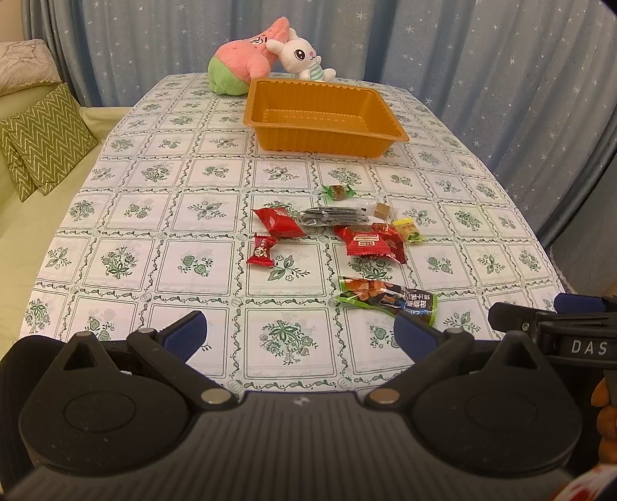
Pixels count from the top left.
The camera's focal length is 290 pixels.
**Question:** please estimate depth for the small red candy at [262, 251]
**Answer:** About 31.3 cm.

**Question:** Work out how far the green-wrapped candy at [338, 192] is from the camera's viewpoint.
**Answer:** About 40.1 cm.

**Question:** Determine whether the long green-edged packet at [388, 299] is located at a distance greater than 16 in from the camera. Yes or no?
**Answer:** No.

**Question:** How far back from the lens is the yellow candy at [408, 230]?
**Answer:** About 36.9 cm.

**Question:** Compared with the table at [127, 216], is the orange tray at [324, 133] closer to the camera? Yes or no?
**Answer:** No.

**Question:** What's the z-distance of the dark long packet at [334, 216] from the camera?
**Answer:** About 34.4 cm.

